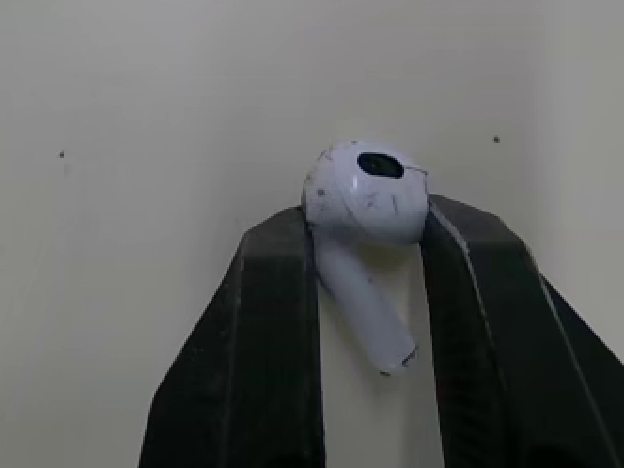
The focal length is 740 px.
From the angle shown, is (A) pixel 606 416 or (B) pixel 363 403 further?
(B) pixel 363 403

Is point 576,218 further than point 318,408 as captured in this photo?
Yes

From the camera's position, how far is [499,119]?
0.111 m

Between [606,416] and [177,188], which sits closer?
[606,416]

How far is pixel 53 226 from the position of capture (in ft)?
0.338

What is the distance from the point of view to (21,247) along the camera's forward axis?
0.337 feet

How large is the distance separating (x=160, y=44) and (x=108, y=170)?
0.064 feet

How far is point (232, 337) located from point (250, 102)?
0.045 m

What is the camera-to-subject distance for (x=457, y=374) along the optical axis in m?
0.078

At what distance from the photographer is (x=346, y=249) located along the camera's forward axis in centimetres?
9.4

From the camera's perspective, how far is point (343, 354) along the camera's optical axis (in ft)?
0.343

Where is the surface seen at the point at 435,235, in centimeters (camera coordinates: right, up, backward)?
(1.5, 0.0, -8.9)

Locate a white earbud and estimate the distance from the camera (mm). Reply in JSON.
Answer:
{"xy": [365, 196], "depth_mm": 90}

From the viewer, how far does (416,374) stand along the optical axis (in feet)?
0.353

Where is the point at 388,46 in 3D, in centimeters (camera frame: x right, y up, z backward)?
(1.2, 2.9, -10.9)

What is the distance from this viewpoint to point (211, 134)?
0.105m

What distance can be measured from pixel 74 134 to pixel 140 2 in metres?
0.021

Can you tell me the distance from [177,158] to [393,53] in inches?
1.42
